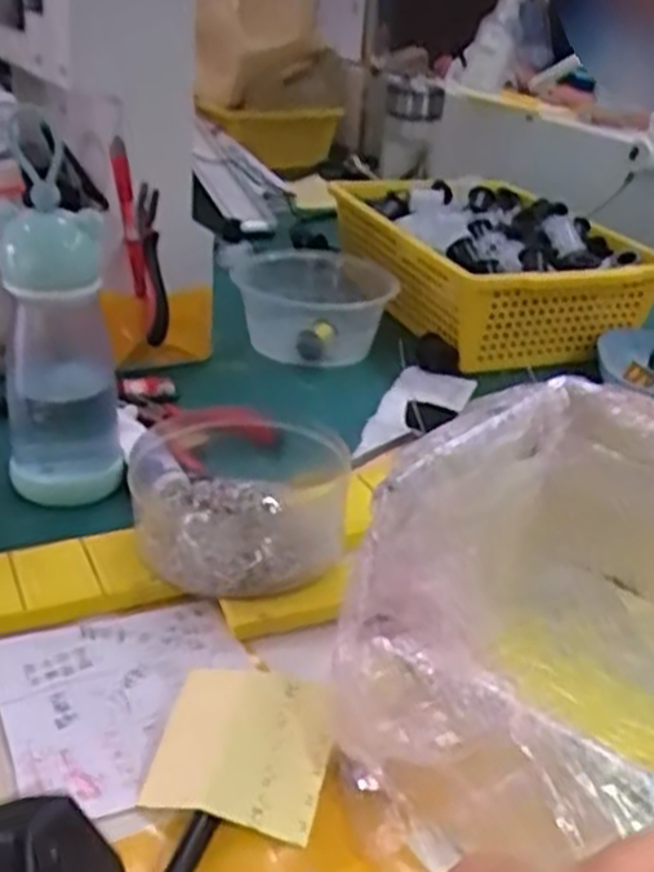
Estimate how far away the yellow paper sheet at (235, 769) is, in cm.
38.3
